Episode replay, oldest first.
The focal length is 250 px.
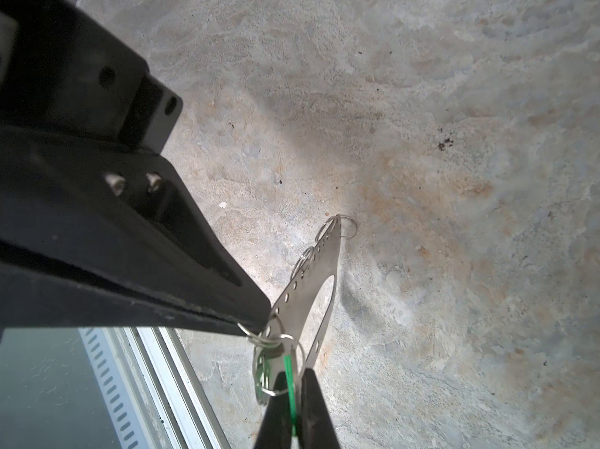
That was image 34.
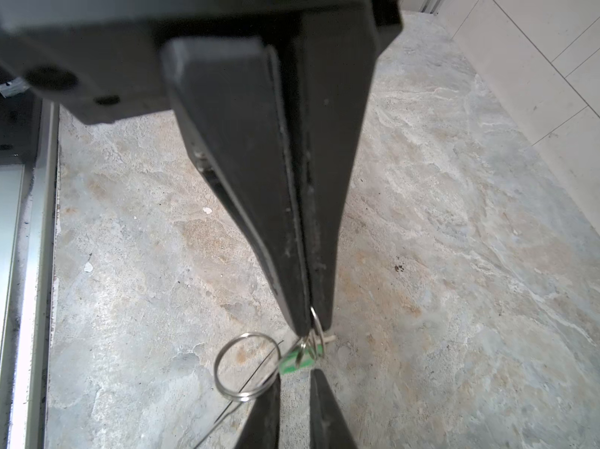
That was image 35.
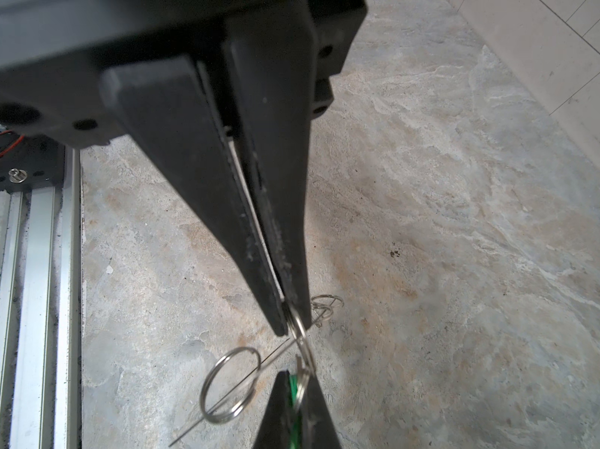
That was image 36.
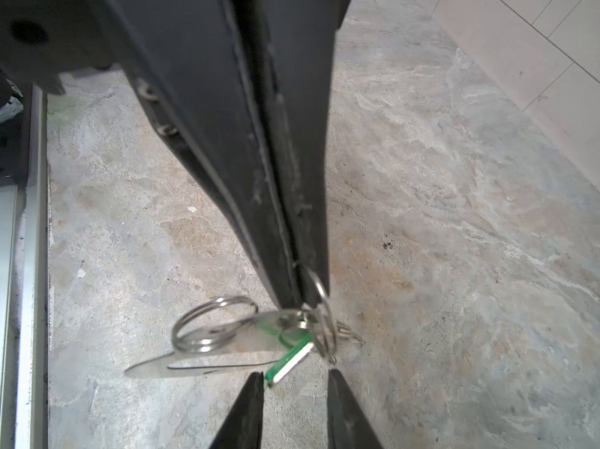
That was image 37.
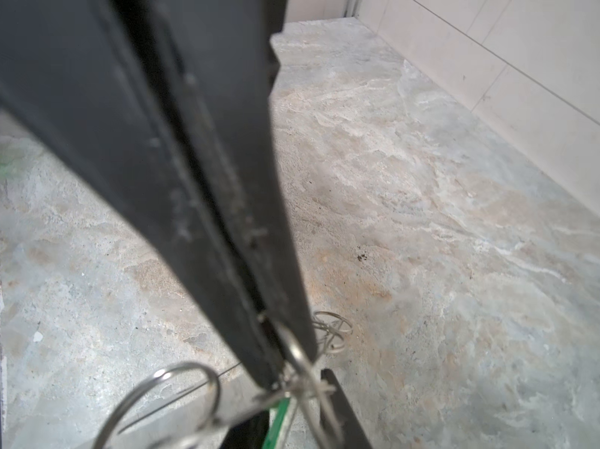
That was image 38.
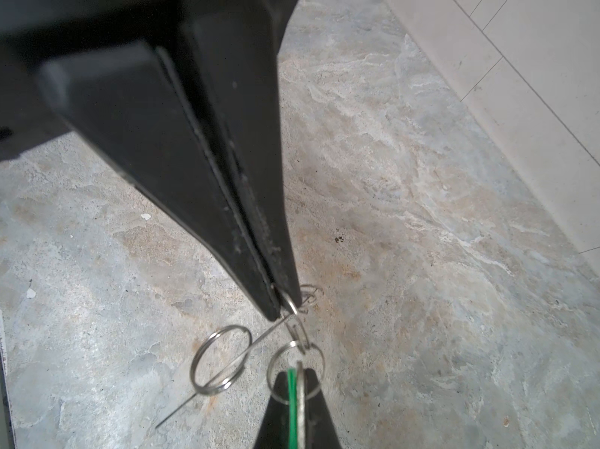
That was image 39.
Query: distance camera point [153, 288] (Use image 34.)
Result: about 0.069 metres
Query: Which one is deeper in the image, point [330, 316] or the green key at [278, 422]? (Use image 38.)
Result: point [330, 316]
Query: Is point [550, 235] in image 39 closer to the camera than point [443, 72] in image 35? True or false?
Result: true
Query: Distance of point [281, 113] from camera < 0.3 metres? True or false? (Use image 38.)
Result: false
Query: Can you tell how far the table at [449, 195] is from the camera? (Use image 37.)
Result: about 0.347 metres
